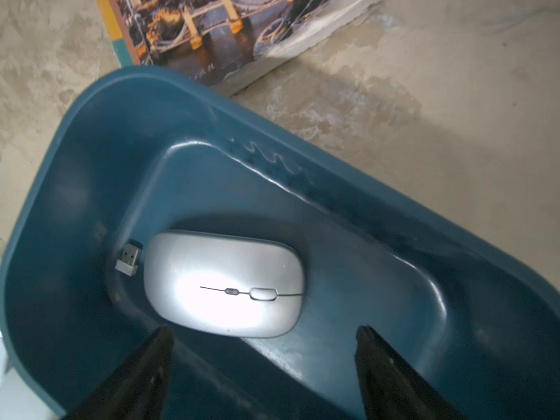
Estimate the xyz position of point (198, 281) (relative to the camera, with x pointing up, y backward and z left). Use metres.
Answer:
(-0.042, -0.146, 0.052)

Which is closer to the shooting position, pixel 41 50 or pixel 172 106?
pixel 172 106

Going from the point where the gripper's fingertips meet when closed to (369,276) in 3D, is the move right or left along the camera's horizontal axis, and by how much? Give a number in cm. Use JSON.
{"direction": "right", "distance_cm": 6.2}

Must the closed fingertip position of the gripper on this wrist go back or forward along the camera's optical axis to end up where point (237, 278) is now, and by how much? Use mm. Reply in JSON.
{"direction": "forward", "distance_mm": 49}

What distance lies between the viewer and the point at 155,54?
16.2cm

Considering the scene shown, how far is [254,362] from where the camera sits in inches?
6.46

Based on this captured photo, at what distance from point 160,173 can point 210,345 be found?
0.123 meters

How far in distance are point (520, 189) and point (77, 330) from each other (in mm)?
283

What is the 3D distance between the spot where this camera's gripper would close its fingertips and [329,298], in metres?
0.074

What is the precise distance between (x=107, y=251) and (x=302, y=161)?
16.1 cm

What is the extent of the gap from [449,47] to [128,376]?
0.223 meters

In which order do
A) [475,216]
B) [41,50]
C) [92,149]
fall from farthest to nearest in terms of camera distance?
[41,50] → [475,216] → [92,149]

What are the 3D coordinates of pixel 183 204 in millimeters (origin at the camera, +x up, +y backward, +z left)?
(4, -170, 72)

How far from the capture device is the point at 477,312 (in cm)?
12.9

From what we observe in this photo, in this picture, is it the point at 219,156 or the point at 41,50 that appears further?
the point at 41,50

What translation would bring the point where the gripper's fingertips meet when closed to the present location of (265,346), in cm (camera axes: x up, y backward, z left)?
(-3.8, -6.8, 0.4)

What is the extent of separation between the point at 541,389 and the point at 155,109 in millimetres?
213

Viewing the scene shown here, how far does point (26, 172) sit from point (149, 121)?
15.1 centimetres

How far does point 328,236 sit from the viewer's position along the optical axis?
15.8 centimetres

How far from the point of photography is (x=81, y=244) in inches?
5.89

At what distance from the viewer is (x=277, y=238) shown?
162 mm

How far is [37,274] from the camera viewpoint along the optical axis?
0.128 meters

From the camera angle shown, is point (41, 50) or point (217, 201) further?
point (41, 50)

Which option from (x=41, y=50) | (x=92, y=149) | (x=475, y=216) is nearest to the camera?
(x=92, y=149)

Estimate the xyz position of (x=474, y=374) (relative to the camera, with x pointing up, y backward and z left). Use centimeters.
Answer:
(-7.6, -12.5, -9.6)

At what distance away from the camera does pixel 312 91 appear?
163mm

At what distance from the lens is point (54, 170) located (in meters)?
0.118
